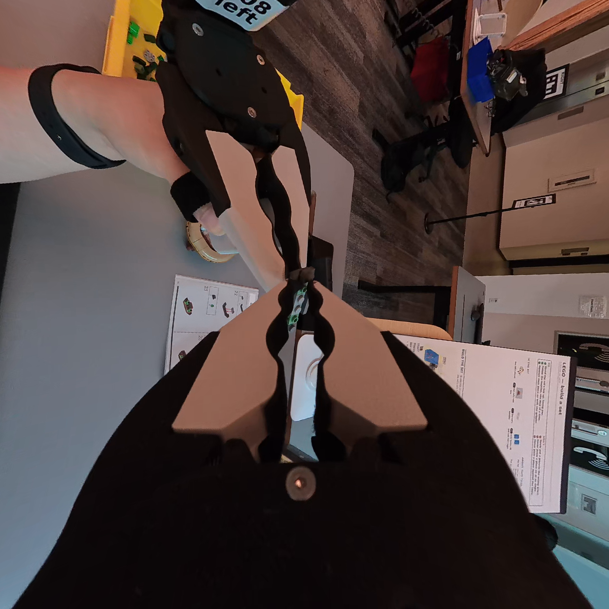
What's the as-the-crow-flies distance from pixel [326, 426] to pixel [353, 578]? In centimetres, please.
3.6cm.
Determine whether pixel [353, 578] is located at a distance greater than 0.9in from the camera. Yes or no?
Yes.
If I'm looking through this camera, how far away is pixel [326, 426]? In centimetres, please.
7.5cm.
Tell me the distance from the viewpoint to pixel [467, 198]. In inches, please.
168.1in.
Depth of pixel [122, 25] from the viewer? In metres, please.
0.343m.
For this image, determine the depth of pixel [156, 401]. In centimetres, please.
7.1cm.
